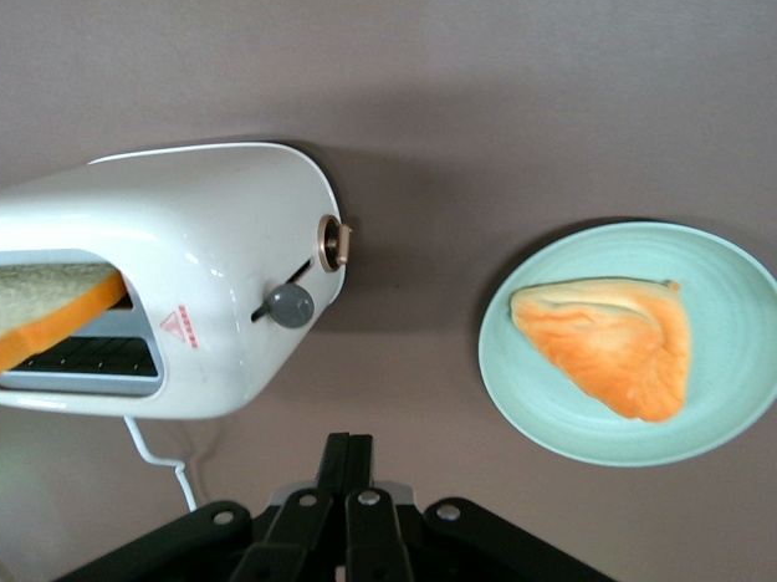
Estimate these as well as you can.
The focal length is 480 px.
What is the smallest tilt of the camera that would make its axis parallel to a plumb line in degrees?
~29 degrees.
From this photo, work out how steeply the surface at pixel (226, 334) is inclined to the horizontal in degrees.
~23 degrees.
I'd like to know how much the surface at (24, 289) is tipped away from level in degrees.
~85 degrees.
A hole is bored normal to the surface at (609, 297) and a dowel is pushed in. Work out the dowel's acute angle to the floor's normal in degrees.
~62 degrees.
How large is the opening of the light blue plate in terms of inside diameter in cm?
~19.1 cm.
